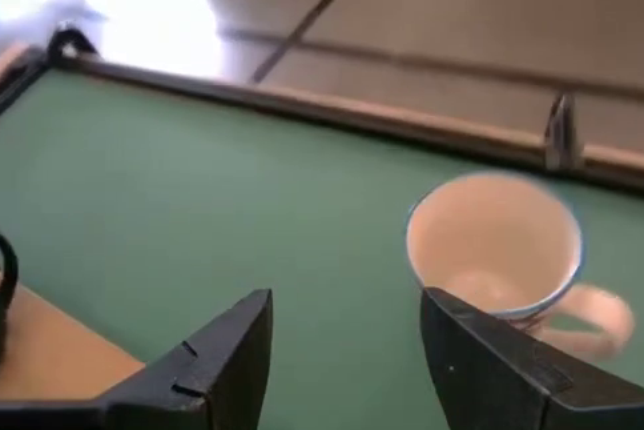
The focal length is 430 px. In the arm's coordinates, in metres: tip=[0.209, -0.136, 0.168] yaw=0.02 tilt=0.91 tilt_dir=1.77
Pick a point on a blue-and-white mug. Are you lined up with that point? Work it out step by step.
Blue-and-white mug: at (494, 230)
Spot straight below the gripper: (403, 415)
Error right in the image ≈ 0.058 m
Error up in the image ≈ 0.076 m
Image right, in the arm's axes = (cos(yaw), sin(yaw)) = (cos(0.02), sin(0.02)) = (1.000, 0.020)
Image up, in the arm's axes = (-sin(yaw), cos(yaw)) = (-0.020, 1.000)
Move = error right · image right + error up · image up = 0.058 · (1.000, 0.020) + 0.076 · (-0.020, 1.000) = (0.056, 0.077) m
New position = tip + move = (0.209, -0.136) + (0.056, 0.077) = (0.265, -0.059) m
Length of the move = √(0.056² + 0.077²) = 0.095 m
Lined up (within 0.02 m)? 0.095 ≥ 0.02, so no
